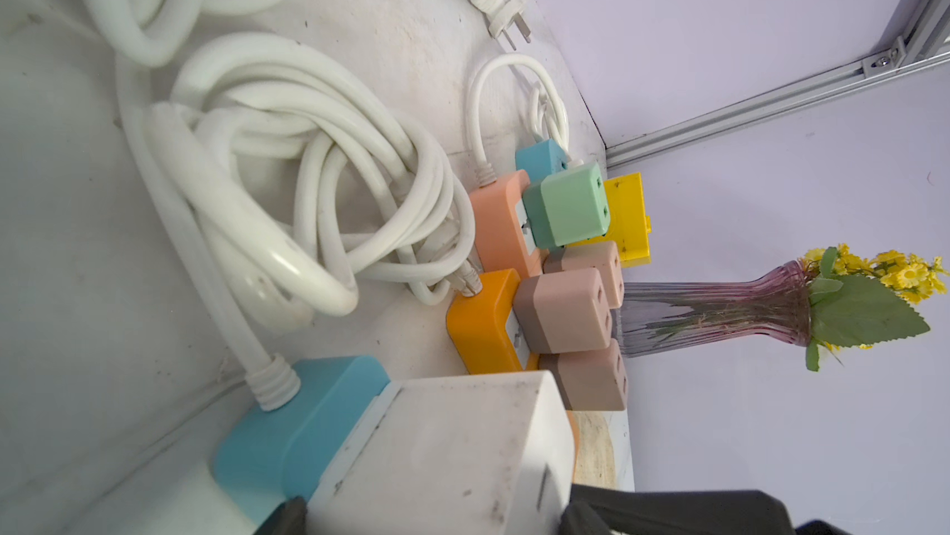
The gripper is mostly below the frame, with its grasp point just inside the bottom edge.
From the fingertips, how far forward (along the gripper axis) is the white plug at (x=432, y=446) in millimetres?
5
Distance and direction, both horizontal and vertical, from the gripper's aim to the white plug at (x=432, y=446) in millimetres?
1 to the left; 20 up
